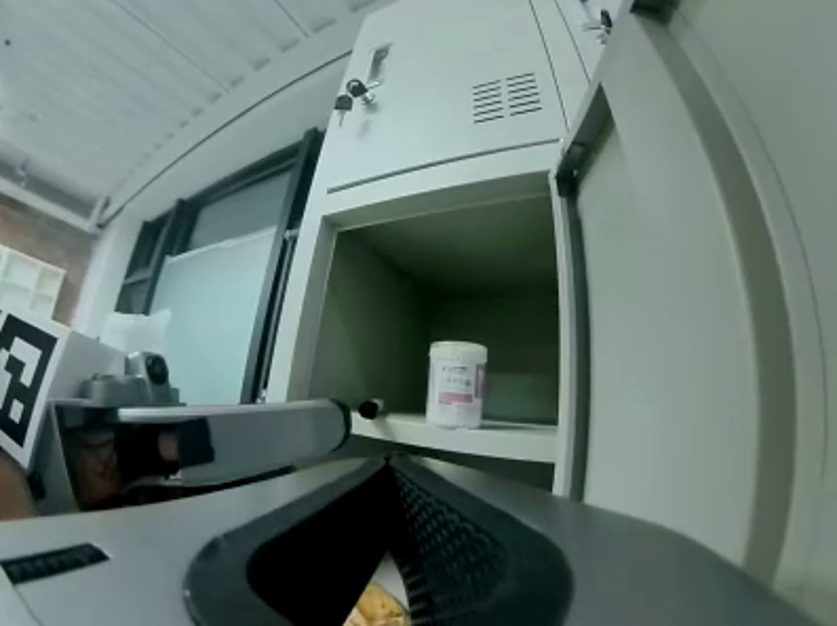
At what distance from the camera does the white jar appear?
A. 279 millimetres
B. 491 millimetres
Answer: A. 279 millimetres
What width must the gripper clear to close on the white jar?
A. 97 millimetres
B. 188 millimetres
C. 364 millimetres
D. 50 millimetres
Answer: D. 50 millimetres
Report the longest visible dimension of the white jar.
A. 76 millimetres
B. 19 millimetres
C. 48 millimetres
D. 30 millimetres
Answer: A. 76 millimetres
